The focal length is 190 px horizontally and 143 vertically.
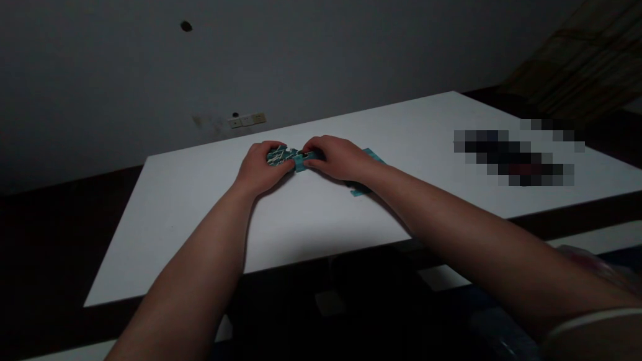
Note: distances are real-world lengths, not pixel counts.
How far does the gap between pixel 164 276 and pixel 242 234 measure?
0.371 ft

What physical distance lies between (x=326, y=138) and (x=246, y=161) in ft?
0.51

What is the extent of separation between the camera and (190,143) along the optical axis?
1245mm

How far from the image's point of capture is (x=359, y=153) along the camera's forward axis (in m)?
0.34

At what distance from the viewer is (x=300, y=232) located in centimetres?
30.6

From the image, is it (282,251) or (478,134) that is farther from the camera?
(478,134)

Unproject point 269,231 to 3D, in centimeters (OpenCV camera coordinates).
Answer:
(-8.6, 11.3, 30.7)

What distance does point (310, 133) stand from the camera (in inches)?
19.69

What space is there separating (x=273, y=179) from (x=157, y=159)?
387 millimetres

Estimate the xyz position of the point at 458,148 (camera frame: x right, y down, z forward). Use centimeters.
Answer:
(27.6, -8.6, 45.0)

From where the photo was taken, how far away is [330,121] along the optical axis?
0.51 metres

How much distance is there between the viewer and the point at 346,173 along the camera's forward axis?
0.32m

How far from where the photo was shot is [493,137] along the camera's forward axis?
0.41 metres

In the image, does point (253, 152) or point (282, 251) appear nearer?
point (282, 251)

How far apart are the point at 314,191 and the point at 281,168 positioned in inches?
3.36

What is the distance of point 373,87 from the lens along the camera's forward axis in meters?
1.42

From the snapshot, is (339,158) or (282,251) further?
(339,158)

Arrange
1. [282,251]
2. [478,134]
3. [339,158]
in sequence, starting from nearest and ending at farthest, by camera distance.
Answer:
[282,251], [339,158], [478,134]

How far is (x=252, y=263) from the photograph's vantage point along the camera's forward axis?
27.3 cm

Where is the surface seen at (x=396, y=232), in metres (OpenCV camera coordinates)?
(0.112, 0.104, 0.307)

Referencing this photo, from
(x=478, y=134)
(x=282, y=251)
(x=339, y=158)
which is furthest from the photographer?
(x=478, y=134)

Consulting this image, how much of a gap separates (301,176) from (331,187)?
0.07m

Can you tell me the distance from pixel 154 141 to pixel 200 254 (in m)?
1.47
